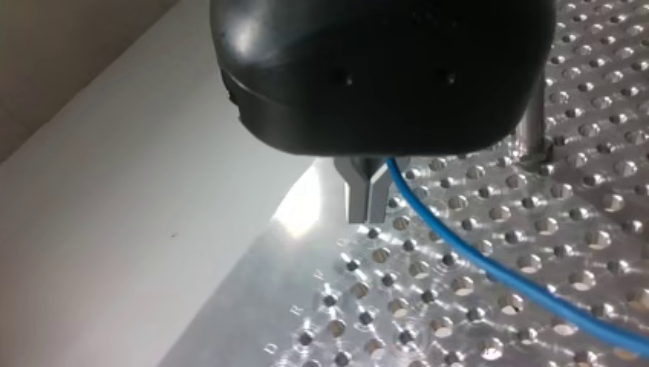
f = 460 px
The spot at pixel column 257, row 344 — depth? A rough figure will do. It's roughly 21 centimeters from the lens.
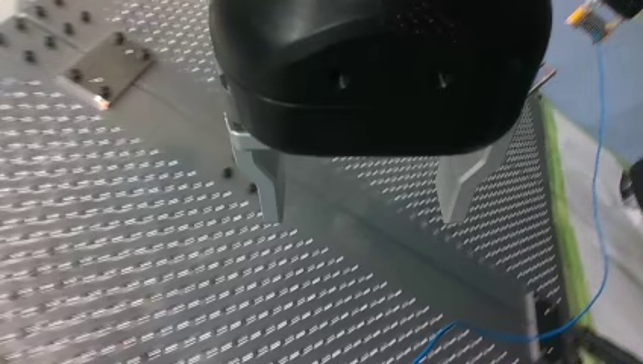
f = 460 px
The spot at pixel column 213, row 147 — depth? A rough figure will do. It's roughly 49 centimeters from the lens.
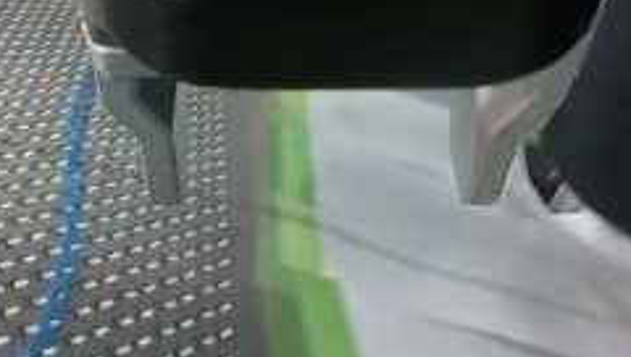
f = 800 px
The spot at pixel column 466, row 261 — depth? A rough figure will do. It's roughly 58 centimeters from the lens.
